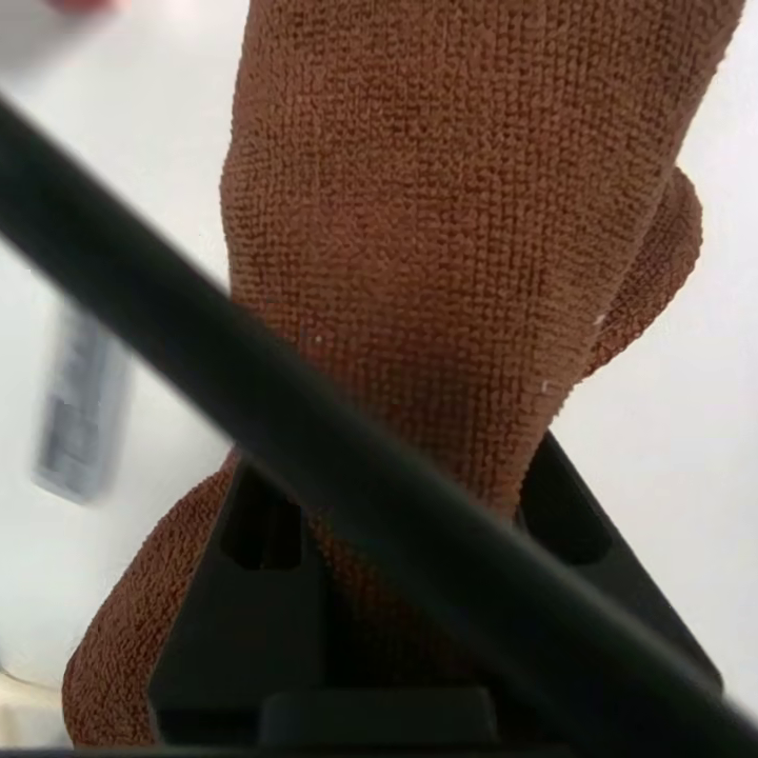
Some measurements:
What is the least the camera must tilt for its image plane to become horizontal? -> About 16 deg
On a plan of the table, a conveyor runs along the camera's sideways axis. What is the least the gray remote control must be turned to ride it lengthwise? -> About 75 deg
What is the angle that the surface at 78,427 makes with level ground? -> About 5 deg
